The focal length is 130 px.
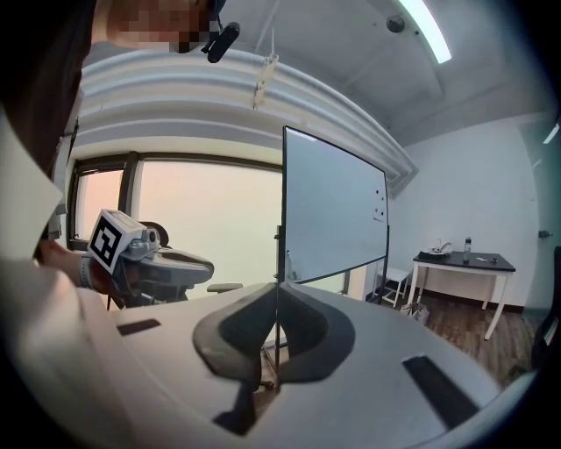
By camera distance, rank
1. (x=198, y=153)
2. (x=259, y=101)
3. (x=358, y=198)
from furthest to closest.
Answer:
(x=198, y=153)
(x=358, y=198)
(x=259, y=101)

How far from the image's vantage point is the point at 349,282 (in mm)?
1749

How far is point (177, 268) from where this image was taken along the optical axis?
14.2 centimetres

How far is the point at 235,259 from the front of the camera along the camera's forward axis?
123.6 cm

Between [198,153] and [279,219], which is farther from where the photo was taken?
[279,219]

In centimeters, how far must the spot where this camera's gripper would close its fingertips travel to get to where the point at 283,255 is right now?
55.9

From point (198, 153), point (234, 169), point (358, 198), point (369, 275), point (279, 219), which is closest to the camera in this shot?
point (358, 198)

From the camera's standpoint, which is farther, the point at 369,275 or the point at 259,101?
the point at 369,275

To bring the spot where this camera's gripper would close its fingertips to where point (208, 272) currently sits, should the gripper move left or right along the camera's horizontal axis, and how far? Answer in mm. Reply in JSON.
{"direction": "left", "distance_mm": 98}

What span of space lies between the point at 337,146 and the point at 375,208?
639 mm

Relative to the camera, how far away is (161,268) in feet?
0.427

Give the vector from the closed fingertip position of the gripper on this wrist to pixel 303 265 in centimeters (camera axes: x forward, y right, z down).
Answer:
(60.1, 13.1, 19.4)

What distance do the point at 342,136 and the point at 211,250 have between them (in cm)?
165.8

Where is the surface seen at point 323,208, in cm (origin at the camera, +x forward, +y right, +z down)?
(76.9, 24.8, -7.5)

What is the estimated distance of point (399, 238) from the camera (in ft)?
5.911

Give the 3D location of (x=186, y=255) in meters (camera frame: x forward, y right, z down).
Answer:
(0.194, -0.163, 0.060)

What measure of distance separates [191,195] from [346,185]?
131.2 centimetres

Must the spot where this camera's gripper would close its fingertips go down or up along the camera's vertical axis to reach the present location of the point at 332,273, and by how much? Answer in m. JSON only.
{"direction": "down", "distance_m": 0.291}

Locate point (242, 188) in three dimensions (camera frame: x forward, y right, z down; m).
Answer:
(1.283, -0.393, -0.320)

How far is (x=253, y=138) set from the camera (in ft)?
3.164

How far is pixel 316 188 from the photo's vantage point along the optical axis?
0.753 metres

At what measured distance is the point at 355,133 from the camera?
1036 mm

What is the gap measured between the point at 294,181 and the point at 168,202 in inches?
44.62

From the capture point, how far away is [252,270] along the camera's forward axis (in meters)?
1.306

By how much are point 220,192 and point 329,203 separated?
98.1 cm

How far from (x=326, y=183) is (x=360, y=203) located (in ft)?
1.261

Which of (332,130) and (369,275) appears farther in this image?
(369,275)
